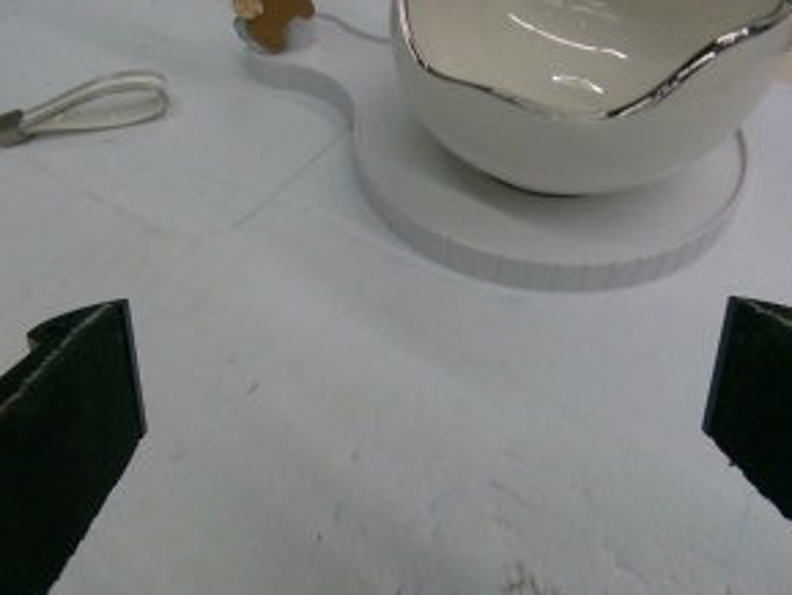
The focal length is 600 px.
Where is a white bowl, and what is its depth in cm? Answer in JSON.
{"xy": [582, 72], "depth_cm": 25.1}
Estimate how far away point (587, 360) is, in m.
0.203
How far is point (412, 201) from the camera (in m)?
0.239
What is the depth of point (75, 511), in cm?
7.4
